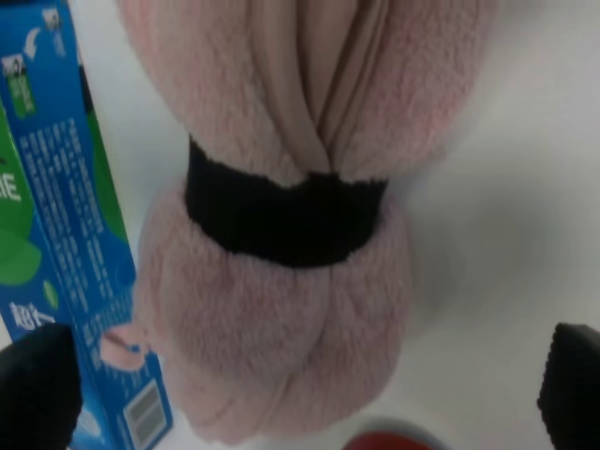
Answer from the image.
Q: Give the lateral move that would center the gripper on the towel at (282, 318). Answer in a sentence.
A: The arm's lateral step to align the jaws with the towel at (282, 318) is 9 mm left.
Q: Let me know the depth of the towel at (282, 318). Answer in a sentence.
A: Along the camera's viewing axis, the towel at (282, 318) is 153 mm out.
